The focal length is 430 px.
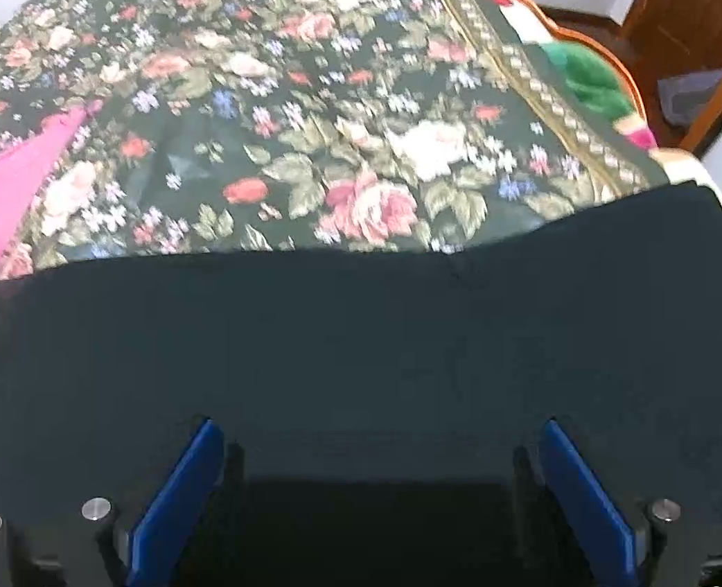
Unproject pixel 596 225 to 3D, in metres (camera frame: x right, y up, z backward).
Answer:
(0.133, 0.039, -0.214)

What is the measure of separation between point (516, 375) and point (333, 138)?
20.0 centimetres

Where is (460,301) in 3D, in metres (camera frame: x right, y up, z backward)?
(0.044, -0.004, -0.186)

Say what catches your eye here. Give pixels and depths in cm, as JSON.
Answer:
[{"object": "floral bed cover", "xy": [276, 89], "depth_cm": 29.6}]

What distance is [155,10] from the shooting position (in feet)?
1.378

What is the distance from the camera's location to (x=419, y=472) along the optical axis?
0.467 feet

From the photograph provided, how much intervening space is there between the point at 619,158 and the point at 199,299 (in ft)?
0.941

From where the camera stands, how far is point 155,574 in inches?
2.47

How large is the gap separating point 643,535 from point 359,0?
1.684ft

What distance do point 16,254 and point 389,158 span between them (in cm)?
27.1

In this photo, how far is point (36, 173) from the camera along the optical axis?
316 millimetres

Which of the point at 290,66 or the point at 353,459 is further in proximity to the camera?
the point at 290,66

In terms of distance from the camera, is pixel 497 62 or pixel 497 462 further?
pixel 497 62

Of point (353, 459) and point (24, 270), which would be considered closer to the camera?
point (353, 459)

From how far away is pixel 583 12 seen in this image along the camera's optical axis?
5.151ft

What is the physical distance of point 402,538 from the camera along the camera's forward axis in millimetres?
129

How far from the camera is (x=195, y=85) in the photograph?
27.4cm

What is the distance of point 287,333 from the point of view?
0.167 metres
